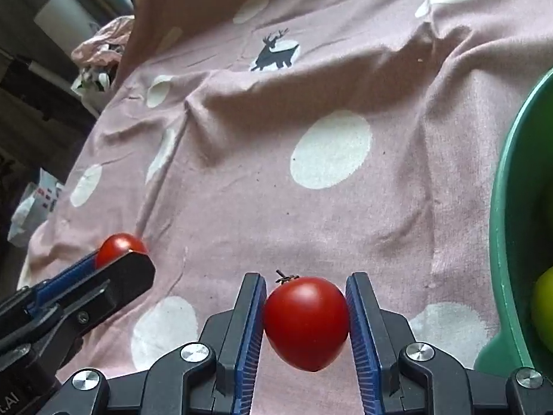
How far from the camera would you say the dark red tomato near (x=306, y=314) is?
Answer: 10.3 cm.
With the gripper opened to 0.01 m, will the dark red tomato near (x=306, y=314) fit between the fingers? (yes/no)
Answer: No.
